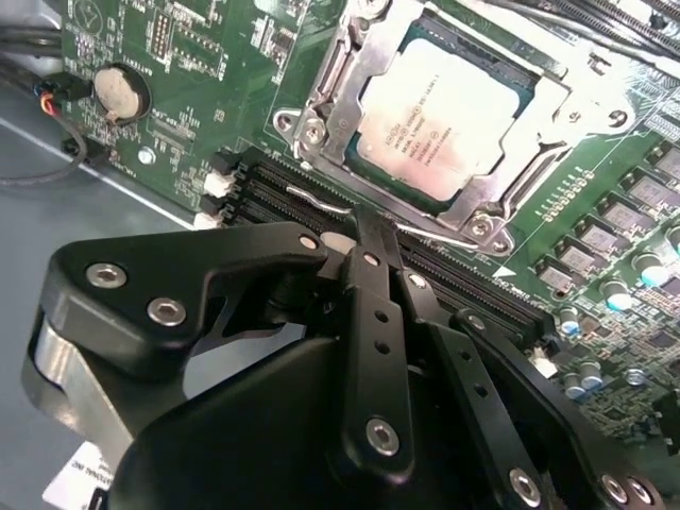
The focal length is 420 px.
The estimated depth of point <267, 185> from the camera is 0.17 m.
Seen from the camera, point <575, 202> lies at a depth of 0.15 m.
The camera's distance to point <165, 408> comes out to 0.07 m.
From the camera's viewpoint, the closer of point <203, 89> and point <595, 429> is point <595, 429>.
The range from the camera to point <269, 133> is 0.16 m.
The 3D distance between point <595, 429> and point <203, 89> comes to 0.17 m.
